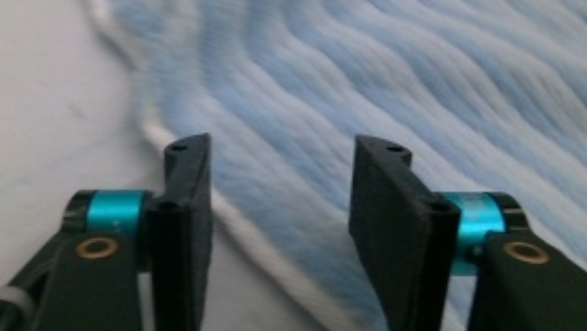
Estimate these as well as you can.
Operator: So how far away from us is the point at (575, 232) in this picture? Answer in a sentence.
Robot: The camera is separated from the point at (575, 232) by 13.3 centimeters.
Operator: Which of the point at (254, 308) and the point at (528, 241) is the camera farther from? Answer in a sentence.
Robot: Of the point at (254, 308) and the point at (528, 241), the camera is farther from the point at (254, 308).
Operator: What's the depth of the point at (474, 20) in this frame? Tell me briefly.
Robot: The point at (474, 20) is at a depth of 19.4 centimeters.
Operator: From where the camera stands, is the point at (368, 216) or the point at (353, 9) closer? Answer in a sentence.
Robot: Of the point at (368, 216) and the point at (353, 9), the shallower in depth is the point at (368, 216).
Operator: Please compute the straight-line distance between the point at (254, 308) and the point at (575, 232). Answer in a sentence.
Robot: The 3D distance between the point at (254, 308) and the point at (575, 232) comes to 9.0 centimeters.
Operator: Let me know the depth of the point at (58, 176). Answer in a sentence.
Robot: By my estimate, the point at (58, 176) is 10.8 centimeters from the camera.
